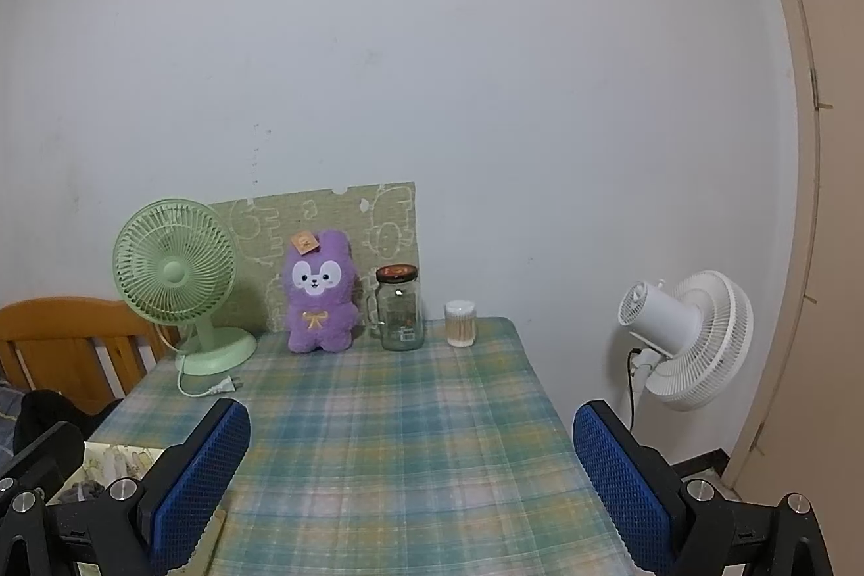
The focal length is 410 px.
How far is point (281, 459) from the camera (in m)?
0.456
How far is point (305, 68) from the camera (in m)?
0.648
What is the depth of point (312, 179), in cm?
72.3
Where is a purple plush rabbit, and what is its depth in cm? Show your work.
Location: (316, 280)
Edge pixels: (286, 292), (352, 289)
Apparent span = sqrt((352 - 286)^2 + (292 - 289)^2) = 66 px
True span: about 12.1 cm
Depth = focal length * true span / apparent span = 410 * 12.1 / 66 = 75.2 cm
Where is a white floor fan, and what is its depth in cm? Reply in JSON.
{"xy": [696, 328], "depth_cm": 62.0}
